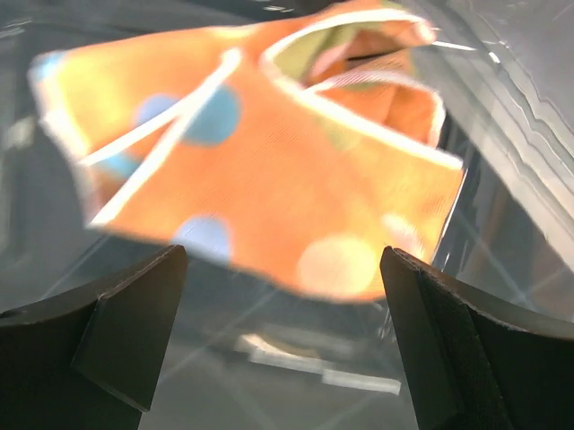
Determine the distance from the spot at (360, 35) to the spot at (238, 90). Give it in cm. Around 7.3 cm
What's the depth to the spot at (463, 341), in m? Around 0.083 m
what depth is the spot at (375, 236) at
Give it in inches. Around 8.0 in
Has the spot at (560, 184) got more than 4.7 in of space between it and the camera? Yes
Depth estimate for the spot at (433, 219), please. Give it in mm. Around 217 mm
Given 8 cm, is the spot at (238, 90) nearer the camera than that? No
